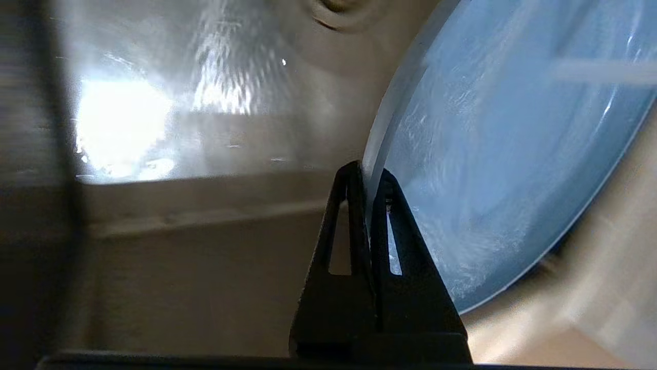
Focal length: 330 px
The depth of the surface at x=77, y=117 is 0.263 m.
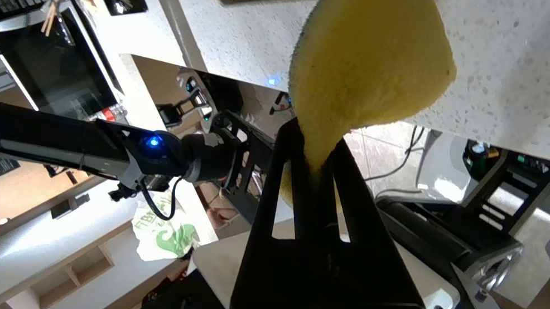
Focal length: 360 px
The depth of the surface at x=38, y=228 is 2.799 m.
